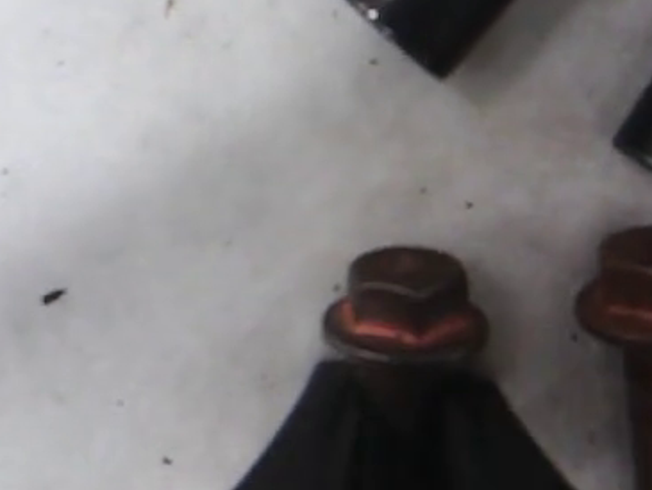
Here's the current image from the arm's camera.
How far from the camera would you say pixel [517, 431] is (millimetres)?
Roughly 94 mm.
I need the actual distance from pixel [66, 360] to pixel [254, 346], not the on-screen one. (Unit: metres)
Roughly 0.024 m.
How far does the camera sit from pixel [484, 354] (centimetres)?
Close to 11.7 cm.
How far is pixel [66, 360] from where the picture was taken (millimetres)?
Depth: 120 mm.
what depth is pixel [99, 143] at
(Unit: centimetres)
I'd estimate 11.1 cm.
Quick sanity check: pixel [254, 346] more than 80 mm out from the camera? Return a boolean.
True
